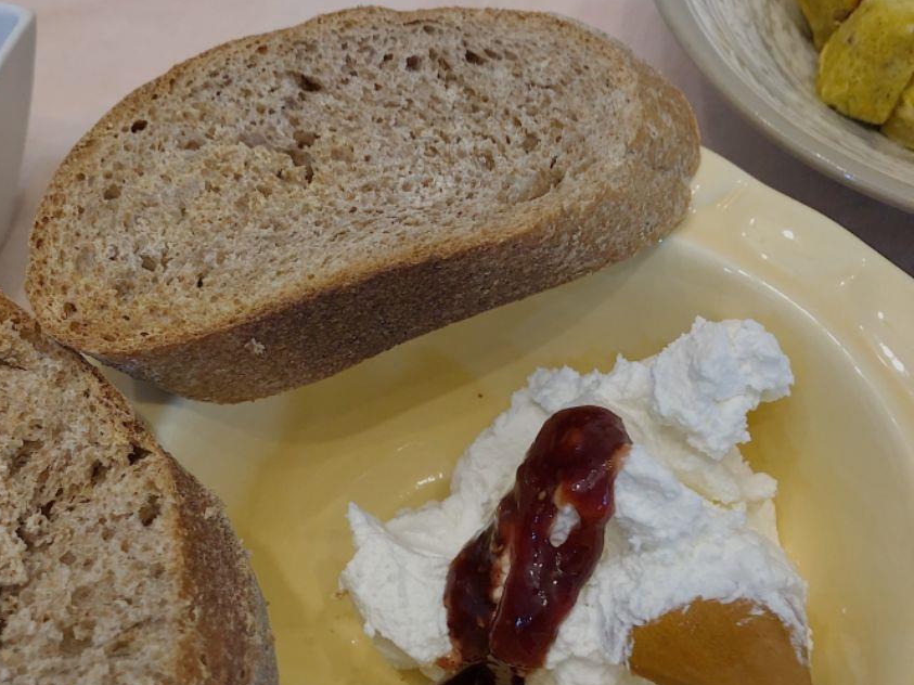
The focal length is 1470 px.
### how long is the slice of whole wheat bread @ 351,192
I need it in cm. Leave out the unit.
12.0

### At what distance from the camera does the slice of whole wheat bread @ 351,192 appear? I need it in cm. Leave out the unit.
26.1

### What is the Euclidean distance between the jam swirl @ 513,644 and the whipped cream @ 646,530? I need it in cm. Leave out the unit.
3.0

